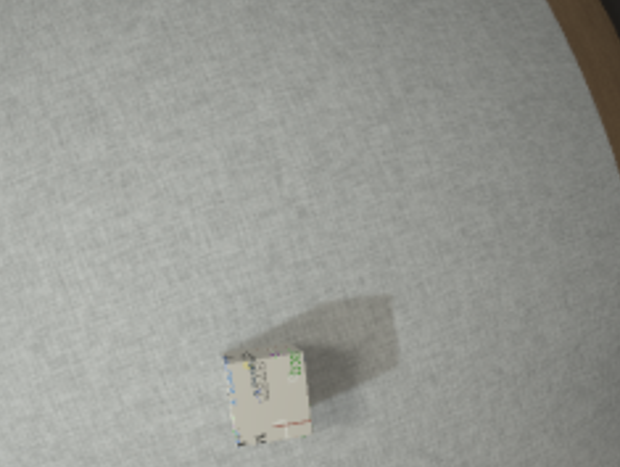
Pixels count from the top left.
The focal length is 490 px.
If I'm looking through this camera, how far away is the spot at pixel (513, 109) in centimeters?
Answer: 58 centimeters
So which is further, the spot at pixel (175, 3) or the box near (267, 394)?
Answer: the spot at pixel (175, 3)
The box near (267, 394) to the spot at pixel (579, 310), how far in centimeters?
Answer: 43 centimeters
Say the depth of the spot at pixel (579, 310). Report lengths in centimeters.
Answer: 57 centimeters
